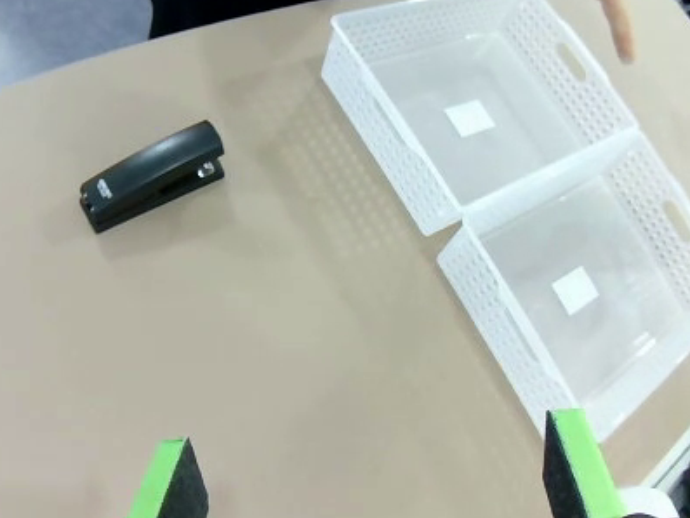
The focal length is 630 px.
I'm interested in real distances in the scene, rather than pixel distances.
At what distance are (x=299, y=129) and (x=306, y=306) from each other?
17.0 cm

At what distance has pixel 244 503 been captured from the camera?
1.405ft

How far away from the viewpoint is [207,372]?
457 millimetres

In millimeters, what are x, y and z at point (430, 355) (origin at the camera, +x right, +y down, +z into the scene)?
(72, 81, 526)

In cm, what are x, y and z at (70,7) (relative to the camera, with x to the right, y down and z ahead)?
(-78.8, -73.3, 160.9)

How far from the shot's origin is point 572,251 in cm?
62.5

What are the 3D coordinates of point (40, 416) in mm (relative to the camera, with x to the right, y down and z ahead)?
(-215, 112, 402)

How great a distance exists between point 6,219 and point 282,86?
28.2 cm

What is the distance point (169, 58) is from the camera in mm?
553

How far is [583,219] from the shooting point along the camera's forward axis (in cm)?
64.7

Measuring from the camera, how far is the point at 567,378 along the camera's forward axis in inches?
22.17

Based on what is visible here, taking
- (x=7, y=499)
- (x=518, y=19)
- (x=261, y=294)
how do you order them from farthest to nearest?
1. (x=518, y=19)
2. (x=261, y=294)
3. (x=7, y=499)

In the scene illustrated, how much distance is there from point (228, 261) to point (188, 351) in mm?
81

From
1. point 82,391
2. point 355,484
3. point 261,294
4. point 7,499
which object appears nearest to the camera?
point 7,499

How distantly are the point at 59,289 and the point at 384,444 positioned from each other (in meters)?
0.278

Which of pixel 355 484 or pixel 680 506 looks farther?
pixel 680 506

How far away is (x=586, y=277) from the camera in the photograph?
0.617m

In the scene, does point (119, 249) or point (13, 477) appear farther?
point (119, 249)

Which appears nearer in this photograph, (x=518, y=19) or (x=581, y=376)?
(x=581, y=376)

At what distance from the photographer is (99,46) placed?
1.591 metres

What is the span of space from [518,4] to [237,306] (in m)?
0.486

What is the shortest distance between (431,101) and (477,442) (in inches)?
13.47

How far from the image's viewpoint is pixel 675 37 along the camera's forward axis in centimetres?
90.3
